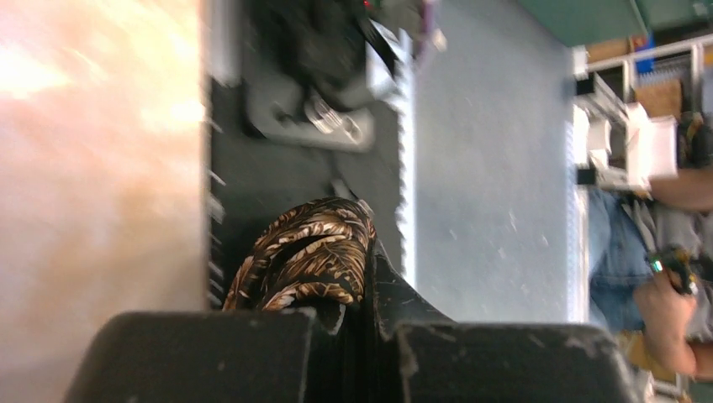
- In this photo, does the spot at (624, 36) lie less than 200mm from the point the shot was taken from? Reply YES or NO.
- NO
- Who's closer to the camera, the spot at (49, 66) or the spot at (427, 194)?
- the spot at (49, 66)
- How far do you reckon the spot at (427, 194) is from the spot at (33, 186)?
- 195mm
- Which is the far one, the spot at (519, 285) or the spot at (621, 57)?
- the spot at (621, 57)
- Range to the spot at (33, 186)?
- 102mm
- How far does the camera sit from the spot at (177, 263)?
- 129mm
